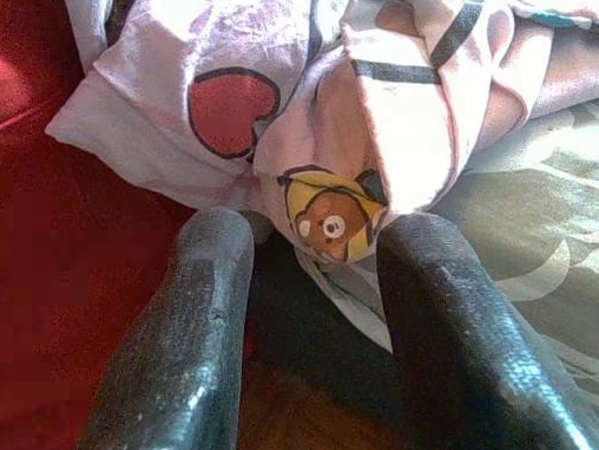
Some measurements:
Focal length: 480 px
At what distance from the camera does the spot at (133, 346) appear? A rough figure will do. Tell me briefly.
Around 6 cm.
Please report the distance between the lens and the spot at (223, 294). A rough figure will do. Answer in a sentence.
It's about 7 cm away.
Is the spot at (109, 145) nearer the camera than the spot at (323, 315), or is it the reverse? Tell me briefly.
Going with the spot at (109, 145).
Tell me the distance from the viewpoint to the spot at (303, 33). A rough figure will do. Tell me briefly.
Estimated at 28 cm.
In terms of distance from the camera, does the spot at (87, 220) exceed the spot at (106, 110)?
yep
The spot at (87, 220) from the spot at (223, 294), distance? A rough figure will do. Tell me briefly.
Around 31 cm.
